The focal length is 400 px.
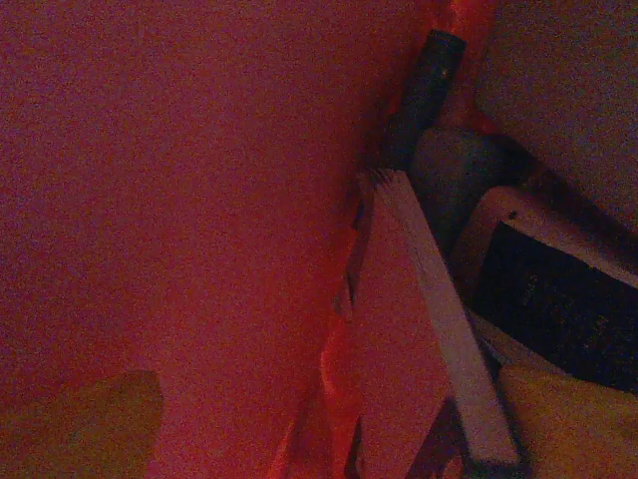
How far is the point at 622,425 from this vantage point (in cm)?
6.6

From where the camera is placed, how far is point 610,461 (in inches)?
2.35

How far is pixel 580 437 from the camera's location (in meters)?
0.066

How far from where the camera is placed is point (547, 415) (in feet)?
0.241

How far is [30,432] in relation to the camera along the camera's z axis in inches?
2.61

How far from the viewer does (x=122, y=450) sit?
80mm

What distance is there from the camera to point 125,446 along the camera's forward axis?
0.265 ft

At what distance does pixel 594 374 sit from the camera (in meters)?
0.099
